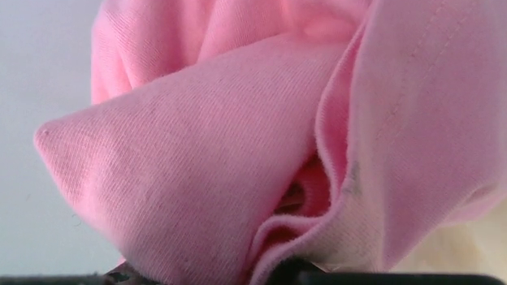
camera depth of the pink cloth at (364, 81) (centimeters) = 8.8
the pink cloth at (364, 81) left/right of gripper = right
